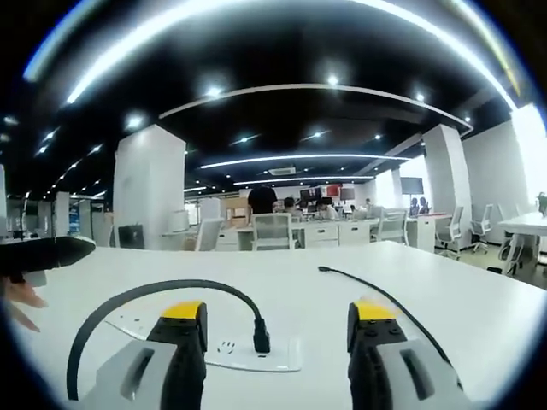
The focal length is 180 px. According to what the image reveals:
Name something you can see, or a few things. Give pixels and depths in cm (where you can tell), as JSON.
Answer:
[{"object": "desk", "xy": [479, 316]}, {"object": "plug", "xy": [261, 333], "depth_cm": 15.5}, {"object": "cable", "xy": [144, 291]}, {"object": "power strip", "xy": [255, 355], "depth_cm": 15.1}]

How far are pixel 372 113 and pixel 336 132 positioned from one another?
116.0cm

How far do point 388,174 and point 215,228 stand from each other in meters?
5.708

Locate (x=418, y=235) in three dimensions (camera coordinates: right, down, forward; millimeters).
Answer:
(1942, 267, 1901)

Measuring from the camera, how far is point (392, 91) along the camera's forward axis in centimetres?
210.2

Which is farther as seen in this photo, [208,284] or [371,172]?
[371,172]

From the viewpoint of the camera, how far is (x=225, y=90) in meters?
2.332

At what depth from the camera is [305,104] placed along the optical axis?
2905mm

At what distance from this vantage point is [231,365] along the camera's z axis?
134 mm

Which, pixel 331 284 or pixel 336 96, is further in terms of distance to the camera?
pixel 336 96

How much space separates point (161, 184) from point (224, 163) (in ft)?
8.461

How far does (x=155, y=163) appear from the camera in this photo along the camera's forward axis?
2263 mm

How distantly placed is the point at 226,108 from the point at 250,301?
3519mm

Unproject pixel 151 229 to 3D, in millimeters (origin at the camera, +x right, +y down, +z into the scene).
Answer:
(-1809, 197, 2169)

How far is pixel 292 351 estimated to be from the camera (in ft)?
0.520

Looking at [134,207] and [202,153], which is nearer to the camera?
[134,207]

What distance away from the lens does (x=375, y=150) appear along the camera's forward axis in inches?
187.17

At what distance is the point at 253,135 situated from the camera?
399.5 cm
